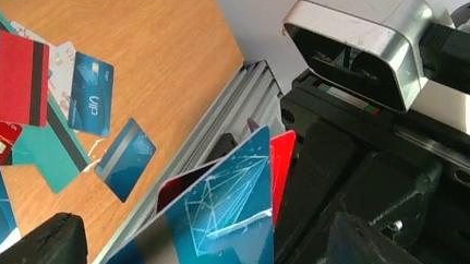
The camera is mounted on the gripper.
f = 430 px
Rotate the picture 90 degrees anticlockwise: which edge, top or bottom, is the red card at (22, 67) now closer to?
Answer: Bottom
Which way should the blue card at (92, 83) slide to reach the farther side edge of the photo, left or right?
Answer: Right
